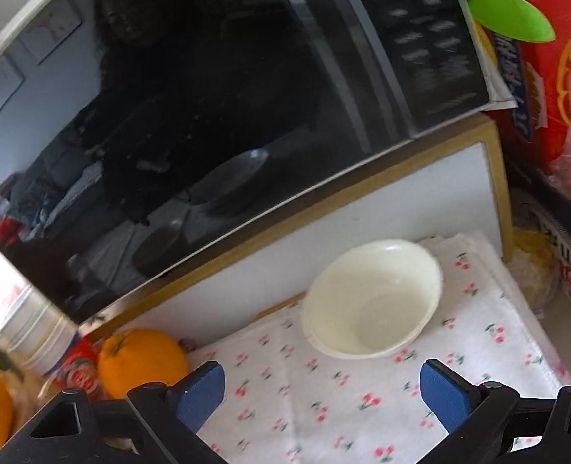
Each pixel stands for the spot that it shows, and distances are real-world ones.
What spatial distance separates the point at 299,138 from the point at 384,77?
7.3cm

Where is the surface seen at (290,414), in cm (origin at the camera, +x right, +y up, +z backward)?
(0.2, -14.7, -27.7)

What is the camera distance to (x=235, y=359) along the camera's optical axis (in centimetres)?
35.5

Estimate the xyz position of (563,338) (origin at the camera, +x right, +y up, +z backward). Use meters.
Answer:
(0.442, -0.160, -0.452)

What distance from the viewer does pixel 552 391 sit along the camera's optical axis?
176 millimetres

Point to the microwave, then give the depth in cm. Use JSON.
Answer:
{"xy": [203, 98], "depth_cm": 24.3}

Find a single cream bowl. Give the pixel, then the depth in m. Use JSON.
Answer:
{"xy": [371, 299], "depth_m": 0.322}

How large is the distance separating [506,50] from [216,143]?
0.37m

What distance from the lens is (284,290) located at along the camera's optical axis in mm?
385

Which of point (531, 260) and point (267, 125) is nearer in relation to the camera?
point (267, 125)

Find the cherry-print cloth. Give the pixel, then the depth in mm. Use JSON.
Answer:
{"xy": [322, 411], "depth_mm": 265}

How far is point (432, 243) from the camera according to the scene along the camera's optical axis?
13.13 inches

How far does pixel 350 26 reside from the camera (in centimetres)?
21.3

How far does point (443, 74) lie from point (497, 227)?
0.21 meters

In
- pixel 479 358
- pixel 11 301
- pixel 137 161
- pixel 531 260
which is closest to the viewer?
pixel 479 358

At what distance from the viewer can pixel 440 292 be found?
24.3 cm

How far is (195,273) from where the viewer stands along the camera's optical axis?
37.0 centimetres

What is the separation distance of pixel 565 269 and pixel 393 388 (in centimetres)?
41.5

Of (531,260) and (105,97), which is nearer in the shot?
(105,97)

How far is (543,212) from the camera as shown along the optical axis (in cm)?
46.1
